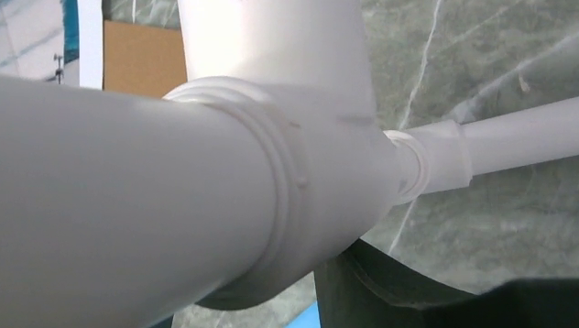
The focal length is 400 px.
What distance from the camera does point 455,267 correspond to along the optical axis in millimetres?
217

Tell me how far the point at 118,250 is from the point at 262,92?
49 mm

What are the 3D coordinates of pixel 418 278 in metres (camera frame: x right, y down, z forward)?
(0.026, 0.023, 0.083)

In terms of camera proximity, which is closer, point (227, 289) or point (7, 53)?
point (227, 289)

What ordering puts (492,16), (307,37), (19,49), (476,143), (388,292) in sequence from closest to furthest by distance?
(388,292), (307,37), (476,143), (492,16), (19,49)

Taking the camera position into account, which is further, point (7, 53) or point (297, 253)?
point (7, 53)

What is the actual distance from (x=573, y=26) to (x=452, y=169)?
96 mm

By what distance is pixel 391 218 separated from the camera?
228 millimetres

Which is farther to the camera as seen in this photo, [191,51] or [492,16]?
[492,16]

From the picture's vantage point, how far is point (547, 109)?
17.8 centimetres

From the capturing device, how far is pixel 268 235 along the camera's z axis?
76 mm

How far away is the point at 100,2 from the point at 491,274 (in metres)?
0.326

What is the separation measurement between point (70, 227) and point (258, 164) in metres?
0.036

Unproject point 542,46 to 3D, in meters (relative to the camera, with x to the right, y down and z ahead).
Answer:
(0.124, -0.058, 0.201)

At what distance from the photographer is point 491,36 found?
209mm

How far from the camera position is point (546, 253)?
0.202 metres

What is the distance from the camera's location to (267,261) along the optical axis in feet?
0.256

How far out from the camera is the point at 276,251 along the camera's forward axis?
78mm

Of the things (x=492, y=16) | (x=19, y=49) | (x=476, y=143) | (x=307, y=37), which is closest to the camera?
(x=307, y=37)

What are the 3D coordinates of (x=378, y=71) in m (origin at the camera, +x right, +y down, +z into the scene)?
(0.050, -0.053, 0.230)

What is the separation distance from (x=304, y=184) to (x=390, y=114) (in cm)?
16.1

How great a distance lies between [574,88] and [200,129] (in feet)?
0.664

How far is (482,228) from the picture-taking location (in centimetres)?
21.2
